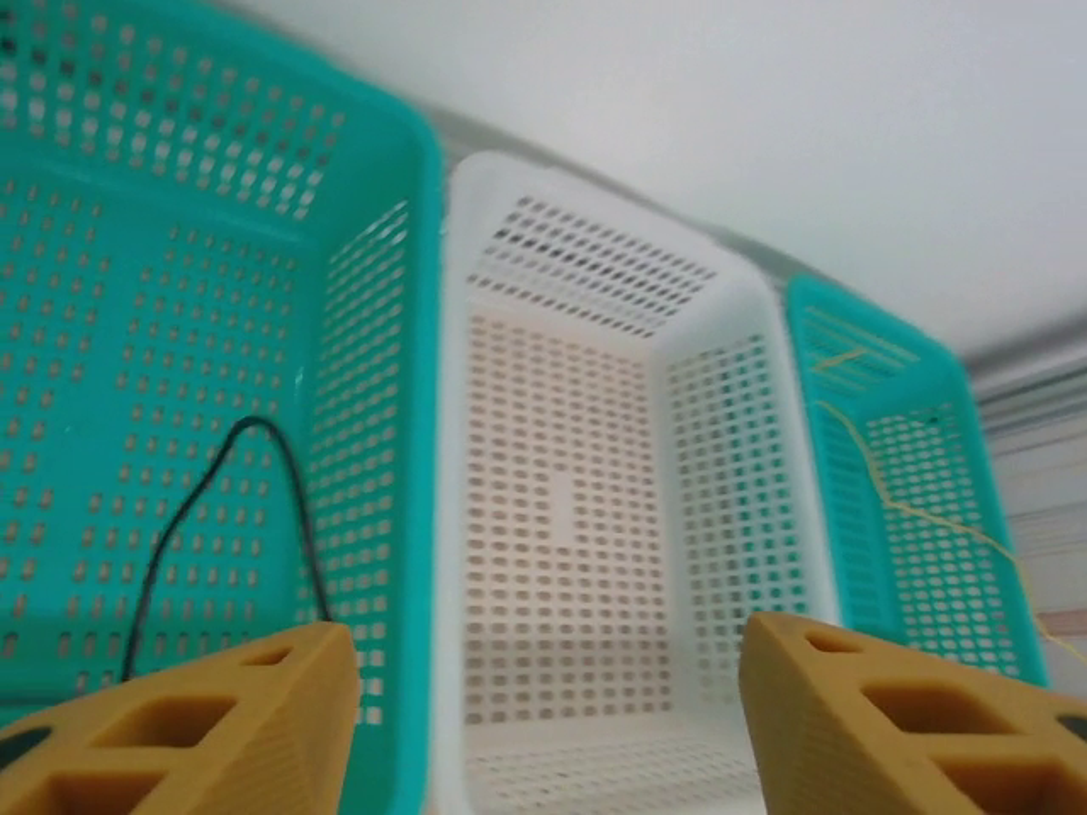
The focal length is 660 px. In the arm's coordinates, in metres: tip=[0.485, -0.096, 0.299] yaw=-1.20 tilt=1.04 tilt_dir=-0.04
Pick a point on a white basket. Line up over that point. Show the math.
White basket: at (632, 500)
Where the gripper would land: (206, 696)
Offset right in the picture: about 0.253 m
Offset up in the picture: about 0.137 m
Picture right, in the arm's axes = (cos(yaw), sin(yaw)) = (cos(-1.20), sin(-1.20)) = (0.362, -0.932)
Picture up, in the arm's axes = (-sin(yaw), cos(yaw)) = (0.932, 0.362)
Move = offset right * picture right + offset up * picture up = 0.253 * (0.362, -0.932) + 0.137 * (0.932, 0.362) = (0.219, -0.186) m
New position = tip + move = (0.485, -0.096) + (0.219, -0.186) = (0.704, -0.282) m
Distance to move = sqrt(0.219^2 + (-0.186)^2) = 0.287 m
Lined up to begin with (within 0.02 m)? 0.287 >= 0.02, so no
